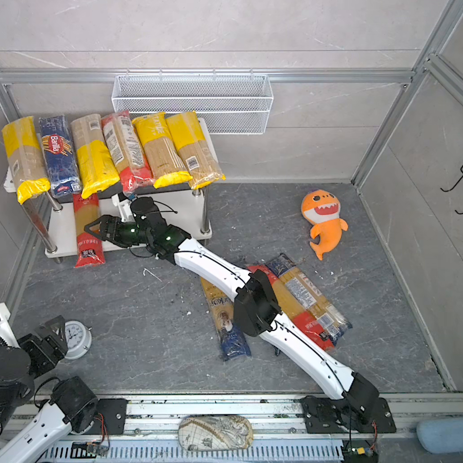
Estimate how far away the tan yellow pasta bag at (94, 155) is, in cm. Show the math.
Opposite edges: (76, 159), (111, 151)
True span ≈ 8.4 cm
Apparent span = √((111 − 76)² + (159 − 151)²) = 36 px
Focal length ≈ 330 px
Distance from the camera = focal length × true span / apparent span = 330 × 8.4 / 36 = 77.0 cm
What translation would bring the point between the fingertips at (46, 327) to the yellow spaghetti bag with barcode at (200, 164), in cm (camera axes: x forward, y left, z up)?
10.8, -30.1, 32.9
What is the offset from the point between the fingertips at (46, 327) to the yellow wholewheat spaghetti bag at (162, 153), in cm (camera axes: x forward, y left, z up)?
13.1, -21.3, 35.6
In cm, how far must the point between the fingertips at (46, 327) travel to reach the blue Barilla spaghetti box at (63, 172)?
31.6
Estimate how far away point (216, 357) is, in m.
0.838
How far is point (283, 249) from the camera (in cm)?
104.7
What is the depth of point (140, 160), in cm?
76.4
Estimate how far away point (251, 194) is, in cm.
119.9
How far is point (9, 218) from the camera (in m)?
0.983
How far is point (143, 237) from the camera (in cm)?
79.5
